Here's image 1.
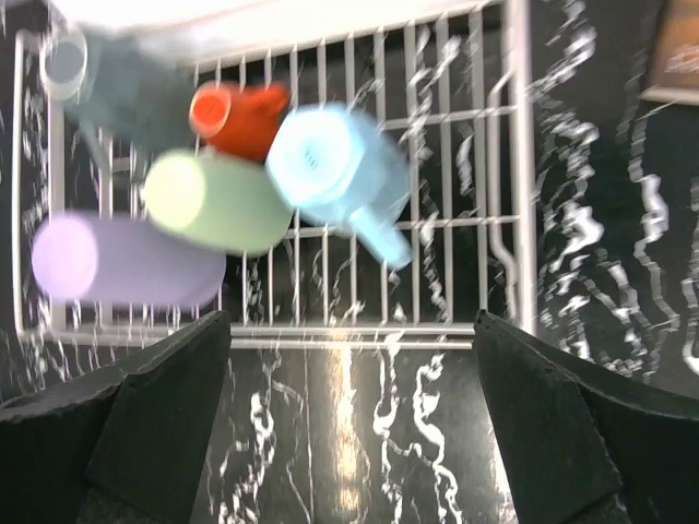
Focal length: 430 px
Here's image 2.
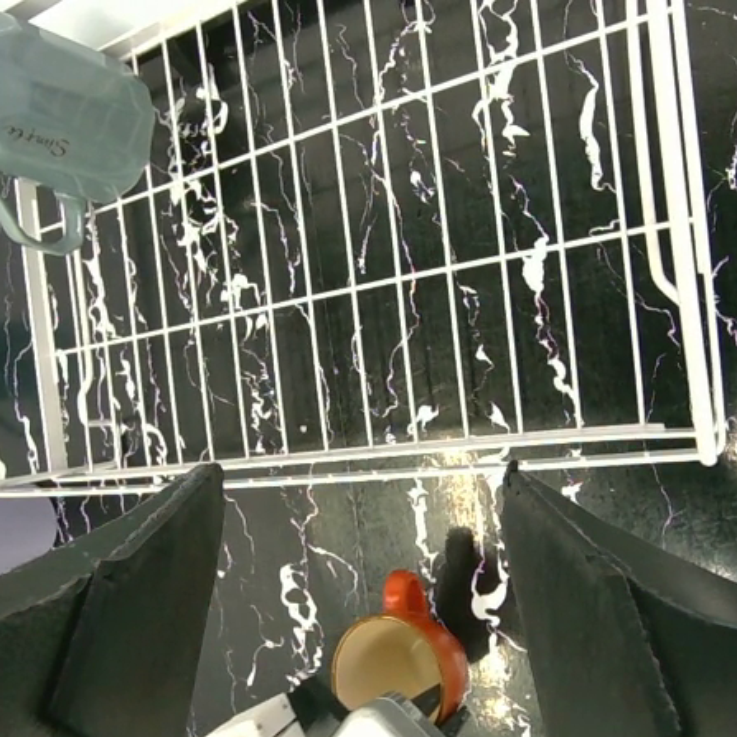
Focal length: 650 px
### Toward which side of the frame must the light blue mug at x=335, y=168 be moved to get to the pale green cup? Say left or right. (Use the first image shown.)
left

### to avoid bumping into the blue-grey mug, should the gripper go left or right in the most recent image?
right

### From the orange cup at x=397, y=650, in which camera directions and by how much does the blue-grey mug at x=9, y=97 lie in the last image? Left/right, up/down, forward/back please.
188 millimeters left, 271 millimeters up and 14 millimeters back

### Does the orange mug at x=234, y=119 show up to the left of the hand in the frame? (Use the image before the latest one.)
yes

